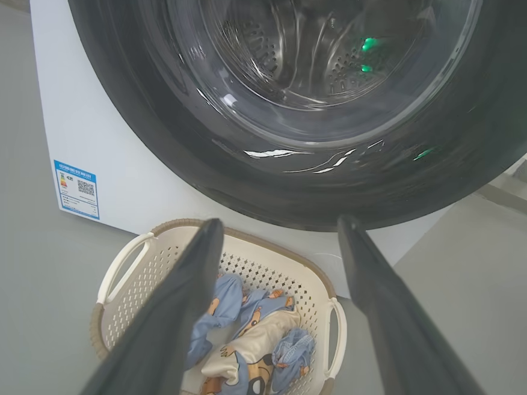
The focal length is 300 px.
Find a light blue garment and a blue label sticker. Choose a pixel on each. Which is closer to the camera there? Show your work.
Light blue garment: pixel (292, 352), depth: about 39.7 cm
Blue label sticker: pixel (76, 180), depth: about 47.2 cm
Comparison: 39.7 < 47.2
Answer: light blue garment
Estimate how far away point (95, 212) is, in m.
0.515
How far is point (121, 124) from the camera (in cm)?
40.2
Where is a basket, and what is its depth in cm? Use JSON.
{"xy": [268, 266], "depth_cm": 50.3}
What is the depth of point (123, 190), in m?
0.478
